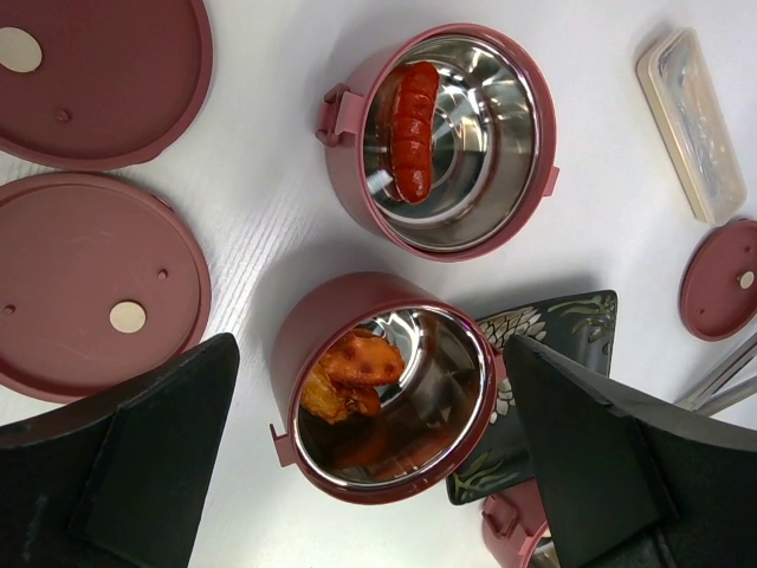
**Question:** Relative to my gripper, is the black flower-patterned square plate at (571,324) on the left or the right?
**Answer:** Right

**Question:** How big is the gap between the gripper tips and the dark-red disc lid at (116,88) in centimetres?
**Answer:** Around 22.8 centimetres

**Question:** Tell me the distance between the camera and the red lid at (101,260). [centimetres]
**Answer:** Around 28.2 centimetres

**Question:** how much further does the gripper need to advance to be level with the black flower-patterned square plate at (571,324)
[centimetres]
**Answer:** Around 17.4 centimetres

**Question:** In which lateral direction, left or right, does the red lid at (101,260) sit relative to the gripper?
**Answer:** Left

